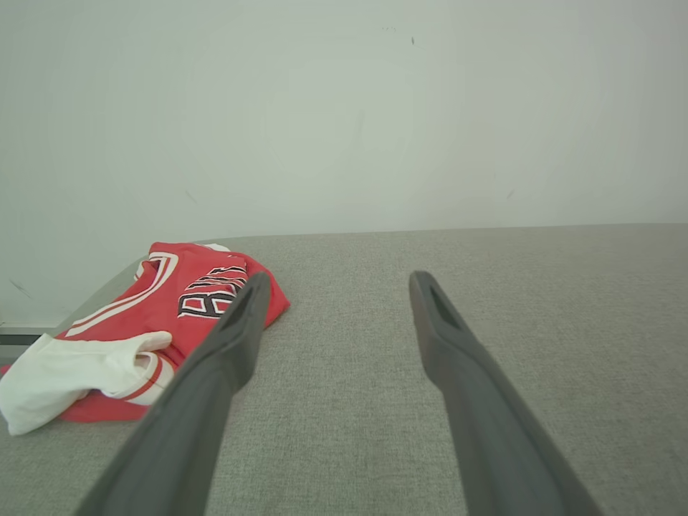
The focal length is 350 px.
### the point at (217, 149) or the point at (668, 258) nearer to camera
The point at (668, 258)

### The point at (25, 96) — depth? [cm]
58.8 cm

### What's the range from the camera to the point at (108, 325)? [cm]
28.7 cm

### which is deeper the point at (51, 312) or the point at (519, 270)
The point at (51, 312)

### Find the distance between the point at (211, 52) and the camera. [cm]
55.9 cm

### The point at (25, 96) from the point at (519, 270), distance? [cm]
84.3 cm

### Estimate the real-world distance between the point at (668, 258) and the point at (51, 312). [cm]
113.1 cm

